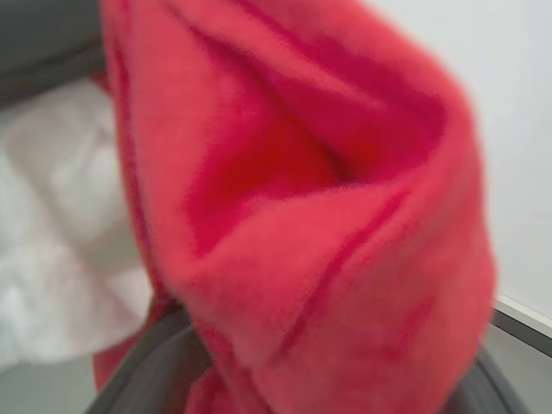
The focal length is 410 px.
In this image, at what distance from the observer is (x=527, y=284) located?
574 mm

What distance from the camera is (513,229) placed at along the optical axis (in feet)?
1.822

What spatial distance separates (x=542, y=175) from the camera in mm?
487

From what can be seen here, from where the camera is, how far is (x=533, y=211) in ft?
1.702

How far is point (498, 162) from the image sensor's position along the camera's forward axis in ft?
1.745

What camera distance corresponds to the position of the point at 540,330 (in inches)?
22.75

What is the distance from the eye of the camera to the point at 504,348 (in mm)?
599

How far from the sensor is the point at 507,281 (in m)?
0.601

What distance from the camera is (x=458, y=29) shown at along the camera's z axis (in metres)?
0.502
